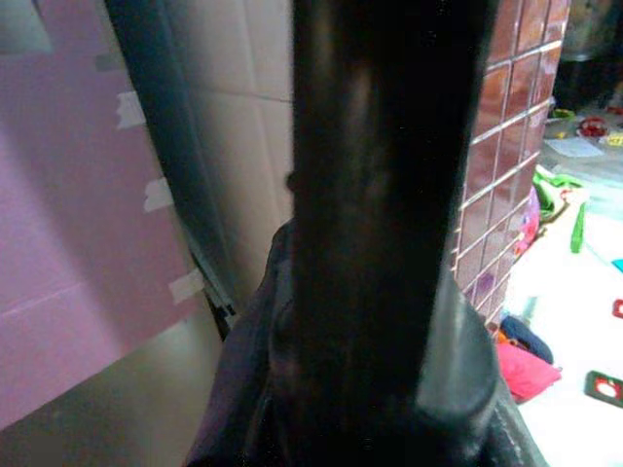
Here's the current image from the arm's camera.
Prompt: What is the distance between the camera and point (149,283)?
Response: approximately 516 millimeters

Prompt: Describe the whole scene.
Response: A tall, dark, glossy object fills the center of the view, with dark material around its lower part. To the left are pale tiles and a pink panel with pieces of tape along its edge. To the right, past a reddish-brown tiled surface, a bright pale surface holds pink, green, red and dark items.

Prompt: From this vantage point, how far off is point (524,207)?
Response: approximately 433 millimeters

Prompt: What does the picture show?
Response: A large dark, shiny object blocks the middle of a close-up view, with a pink taped panel on the left and a reddish-brown tiled surface and scattered colorful items on the right.

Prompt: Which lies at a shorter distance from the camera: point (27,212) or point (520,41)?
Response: point (520,41)

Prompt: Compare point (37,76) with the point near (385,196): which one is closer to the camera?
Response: the point near (385,196)

